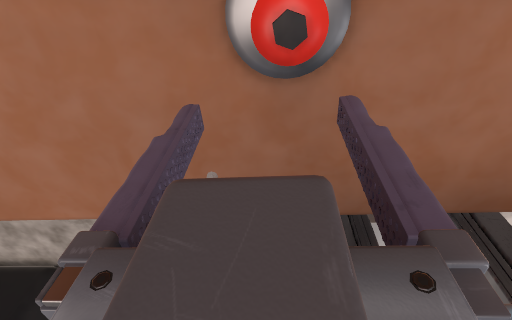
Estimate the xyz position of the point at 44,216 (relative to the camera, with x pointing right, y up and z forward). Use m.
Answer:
(-0.270, -0.072, 0.353)

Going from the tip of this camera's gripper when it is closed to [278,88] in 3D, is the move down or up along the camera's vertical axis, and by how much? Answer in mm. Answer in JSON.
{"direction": "up", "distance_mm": 34}

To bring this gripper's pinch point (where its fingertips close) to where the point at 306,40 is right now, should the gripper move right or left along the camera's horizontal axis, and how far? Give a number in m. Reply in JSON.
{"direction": "right", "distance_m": 0.023}

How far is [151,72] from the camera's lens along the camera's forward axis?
23.7cm

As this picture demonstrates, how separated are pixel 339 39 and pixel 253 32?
72mm

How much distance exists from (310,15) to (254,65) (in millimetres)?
68

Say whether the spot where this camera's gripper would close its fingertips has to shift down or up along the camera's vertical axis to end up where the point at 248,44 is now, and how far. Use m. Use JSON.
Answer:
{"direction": "up", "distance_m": 0.059}

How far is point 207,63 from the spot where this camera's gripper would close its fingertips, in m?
0.095

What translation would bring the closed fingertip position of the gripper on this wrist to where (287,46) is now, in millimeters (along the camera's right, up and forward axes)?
(11, 40, -1)

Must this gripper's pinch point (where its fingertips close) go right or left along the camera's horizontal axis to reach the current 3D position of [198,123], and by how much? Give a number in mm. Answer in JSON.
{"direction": "left", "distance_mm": 41}

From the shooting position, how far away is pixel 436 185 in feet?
0.955

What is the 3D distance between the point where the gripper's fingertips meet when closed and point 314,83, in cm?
8.9

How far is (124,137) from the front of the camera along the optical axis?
0.277 m

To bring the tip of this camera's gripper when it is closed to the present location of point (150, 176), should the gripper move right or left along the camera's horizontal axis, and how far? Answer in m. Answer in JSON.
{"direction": "left", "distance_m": 0.049}

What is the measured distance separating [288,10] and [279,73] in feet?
0.222

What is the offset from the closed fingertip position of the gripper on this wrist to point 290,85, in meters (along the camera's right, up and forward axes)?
(0.022, 0.036, 0.071)

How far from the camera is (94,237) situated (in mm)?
81

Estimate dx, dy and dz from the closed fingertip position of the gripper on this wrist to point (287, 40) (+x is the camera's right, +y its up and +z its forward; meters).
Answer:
(0.011, 0.042, -0.004)

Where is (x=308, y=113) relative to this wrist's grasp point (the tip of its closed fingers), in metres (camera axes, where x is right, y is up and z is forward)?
(0.040, 0.014, 0.085)

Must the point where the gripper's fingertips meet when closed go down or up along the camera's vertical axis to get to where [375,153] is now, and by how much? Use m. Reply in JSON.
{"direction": "down", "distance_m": 0.026}
